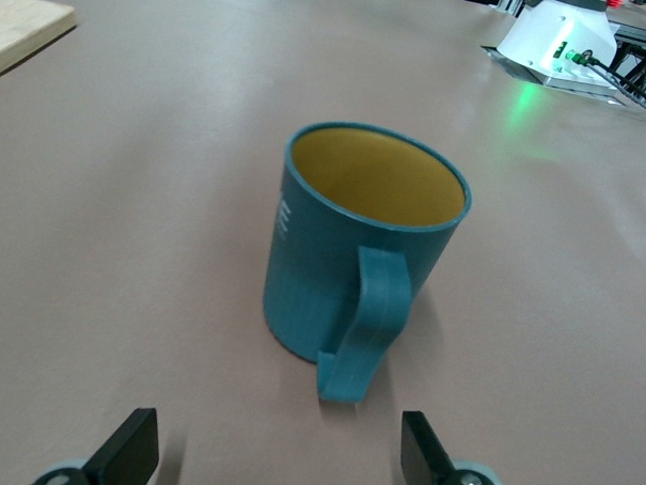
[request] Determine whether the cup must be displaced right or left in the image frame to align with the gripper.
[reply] left
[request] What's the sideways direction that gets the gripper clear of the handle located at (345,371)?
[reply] left
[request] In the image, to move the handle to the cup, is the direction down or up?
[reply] up
